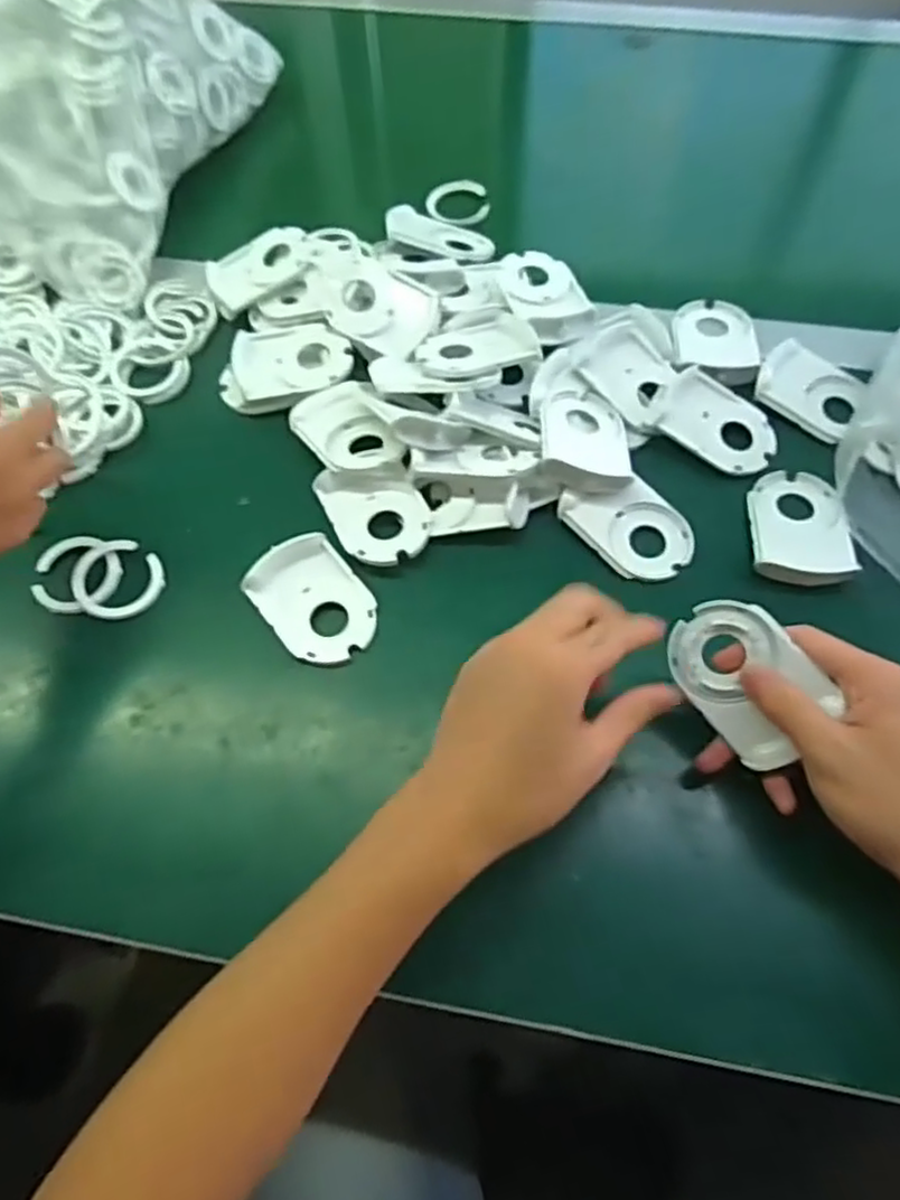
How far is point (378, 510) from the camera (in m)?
0.47
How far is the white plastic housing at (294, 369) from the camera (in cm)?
53.7
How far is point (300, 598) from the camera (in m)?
0.45
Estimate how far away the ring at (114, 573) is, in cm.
47.2
